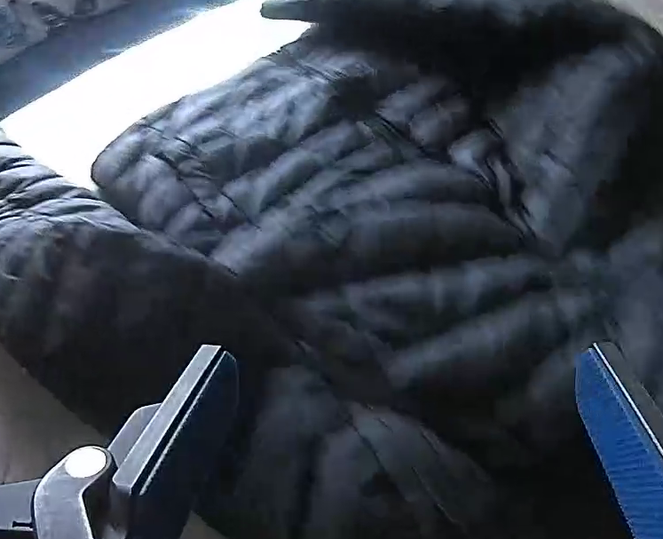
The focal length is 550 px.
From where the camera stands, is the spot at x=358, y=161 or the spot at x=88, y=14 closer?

the spot at x=358, y=161

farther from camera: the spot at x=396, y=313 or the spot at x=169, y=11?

the spot at x=169, y=11

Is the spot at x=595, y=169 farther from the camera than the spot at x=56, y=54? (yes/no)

no

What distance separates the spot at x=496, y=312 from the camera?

32.5 cm

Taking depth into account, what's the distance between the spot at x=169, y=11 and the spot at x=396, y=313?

167.3 cm

